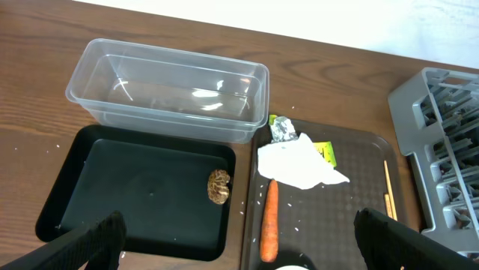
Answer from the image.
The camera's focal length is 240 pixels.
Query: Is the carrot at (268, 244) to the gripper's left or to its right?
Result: Pretty sure it's right.
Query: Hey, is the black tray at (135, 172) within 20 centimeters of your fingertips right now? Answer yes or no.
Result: no
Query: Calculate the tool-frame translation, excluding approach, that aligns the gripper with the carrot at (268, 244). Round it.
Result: It's 4 centimeters right and 25 centimeters down.
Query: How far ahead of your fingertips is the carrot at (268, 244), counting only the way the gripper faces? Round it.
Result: 20 centimeters.
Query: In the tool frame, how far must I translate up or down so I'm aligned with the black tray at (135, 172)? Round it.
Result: You'd move 17 centimeters down.
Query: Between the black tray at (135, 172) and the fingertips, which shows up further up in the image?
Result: The black tray at (135, 172) is further up in the image.
